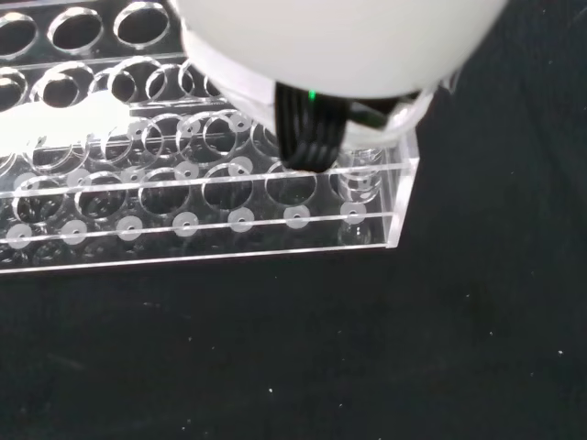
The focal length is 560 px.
rack (x, y) ... column 212, row 196
pixel column 329, row 407 observed depth ... 0.207 meters
pixel column 127, row 352 observed depth ... 0.219 meters
